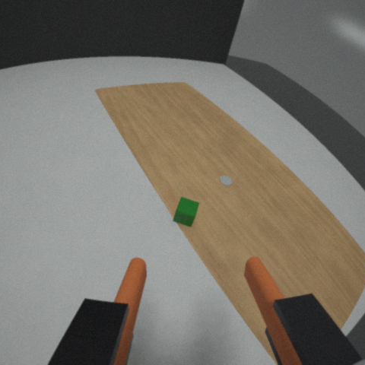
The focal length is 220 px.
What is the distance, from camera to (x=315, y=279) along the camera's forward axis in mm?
253

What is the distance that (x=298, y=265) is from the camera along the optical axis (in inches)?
10.46

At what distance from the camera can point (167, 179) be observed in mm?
331

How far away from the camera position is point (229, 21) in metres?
0.762

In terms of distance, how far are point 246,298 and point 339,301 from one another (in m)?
0.158

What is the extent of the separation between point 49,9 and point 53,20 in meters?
0.045

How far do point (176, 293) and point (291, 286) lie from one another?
0.151 meters

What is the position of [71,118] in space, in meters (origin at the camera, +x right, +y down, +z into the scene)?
(-0.222, -0.128, 0.394)

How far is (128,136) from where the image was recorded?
0.386 m

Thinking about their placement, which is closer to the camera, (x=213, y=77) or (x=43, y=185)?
(x=43, y=185)

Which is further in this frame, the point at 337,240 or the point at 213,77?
the point at 213,77

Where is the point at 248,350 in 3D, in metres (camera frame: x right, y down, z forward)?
(0.070, 0.178, 0.180)

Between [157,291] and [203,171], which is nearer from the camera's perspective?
[157,291]

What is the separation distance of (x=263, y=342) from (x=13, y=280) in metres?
0.283

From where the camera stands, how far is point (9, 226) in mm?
216

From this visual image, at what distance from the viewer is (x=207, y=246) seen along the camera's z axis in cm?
26.5

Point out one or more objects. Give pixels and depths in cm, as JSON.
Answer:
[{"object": "cube", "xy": [185, 211], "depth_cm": 26.4}, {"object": "coin", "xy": [226, 180], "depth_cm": 35.3}]

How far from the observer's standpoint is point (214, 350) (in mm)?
177
